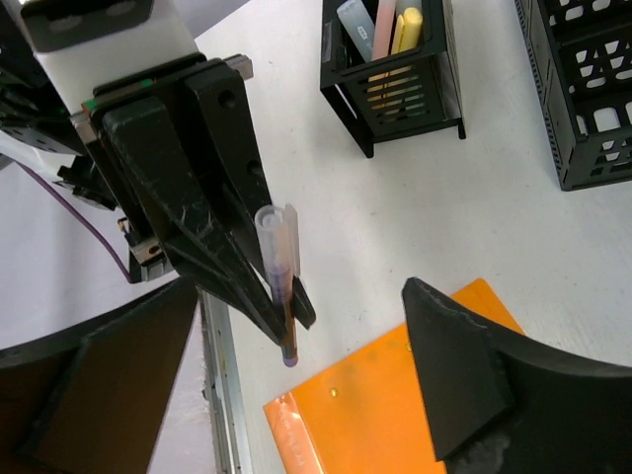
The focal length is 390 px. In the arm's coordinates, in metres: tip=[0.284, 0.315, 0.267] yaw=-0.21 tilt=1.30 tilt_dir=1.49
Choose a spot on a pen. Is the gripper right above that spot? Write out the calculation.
Pen: pixel (278, 259)
Going straight down, the gripper lands at: (419, 351)
Error right in the picture ≈ -0.011 m
Error up in the picture ≈ 0.014 m
Picture right, in the arm's axes = (cos(yaw), sin(yaw)) = (cos(-0.21), sin(-0.21)) = (0.978, -0.208)
Picture up, in the arm's axes = (-sin(yaw), cos(yaw)) = (0.208, 0.978)
Move = error right × picture right + error up × picture up = -0.011 × (0.978, -0.208) + 0.014 × (0.208, 0.978) = (-0.008, 0.016) m
New position = tip + move = (0.284, 0.315) + (-0.008, 0.016) = (0.276, 0.331) m
Length of the move = √((-0.008)² + 0.016²) = 0.018 m
Lined up (within 0.02 m)? 0.018 < 0.02, so yes
